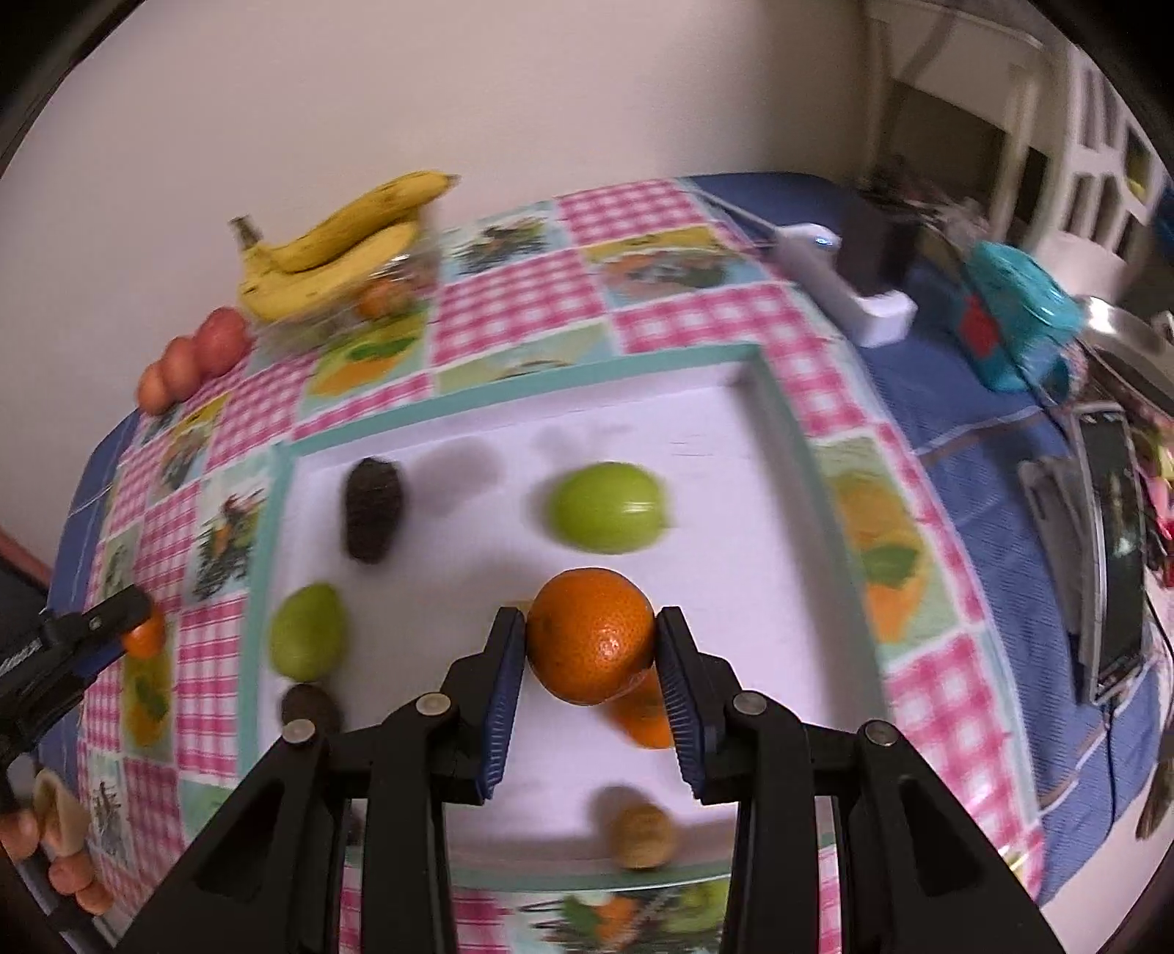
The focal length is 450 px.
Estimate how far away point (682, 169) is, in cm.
38.5
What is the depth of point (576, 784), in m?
0.156
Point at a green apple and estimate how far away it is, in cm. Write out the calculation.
Pixel: (610, 507)
Opposite edges: (547, 508), (668, 508)
Size in pixels = 668 - 547 = 121 px
True size: about 5.0 cm
Distance = focal length * true size / size in pixels = 450 * 5.0 / 121 = 18.6 cm
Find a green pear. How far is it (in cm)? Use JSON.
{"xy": [309, 632], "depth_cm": 17.4}
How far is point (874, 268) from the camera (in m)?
0.204
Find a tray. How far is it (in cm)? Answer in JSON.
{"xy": [514, 390], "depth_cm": 23.0}
